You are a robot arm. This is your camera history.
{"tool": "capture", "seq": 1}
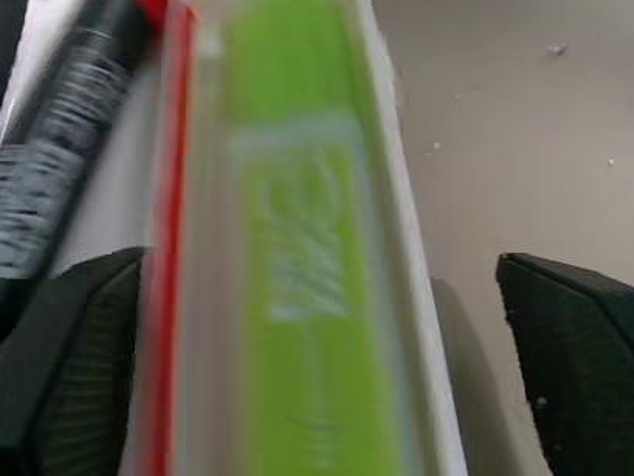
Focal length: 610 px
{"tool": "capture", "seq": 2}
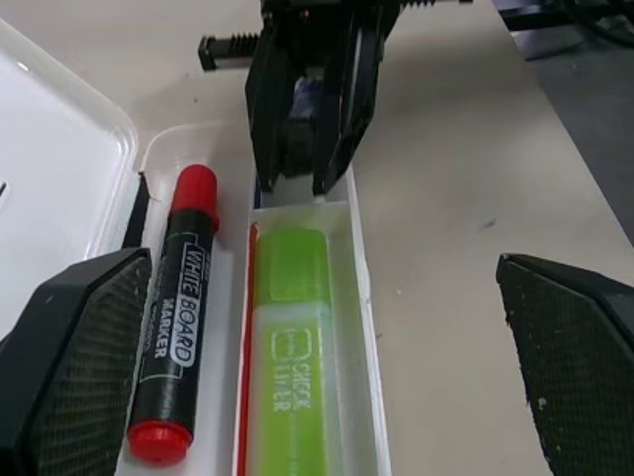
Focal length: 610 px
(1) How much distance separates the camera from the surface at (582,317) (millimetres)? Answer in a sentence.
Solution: It's about 79 mm away.
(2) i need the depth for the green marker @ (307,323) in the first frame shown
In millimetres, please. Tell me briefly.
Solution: 88 mm.
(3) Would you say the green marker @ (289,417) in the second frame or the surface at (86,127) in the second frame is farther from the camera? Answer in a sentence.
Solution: I think the surface at (86,127) in the second frame.
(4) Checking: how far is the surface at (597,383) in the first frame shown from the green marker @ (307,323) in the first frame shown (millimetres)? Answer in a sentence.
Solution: I'd say 38 mm.
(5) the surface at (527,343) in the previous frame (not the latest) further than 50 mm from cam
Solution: yes
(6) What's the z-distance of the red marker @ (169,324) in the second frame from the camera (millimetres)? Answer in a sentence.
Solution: It's roughly 198 mm from the lens.
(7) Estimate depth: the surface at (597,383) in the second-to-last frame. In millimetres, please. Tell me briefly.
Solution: About 74 mm.
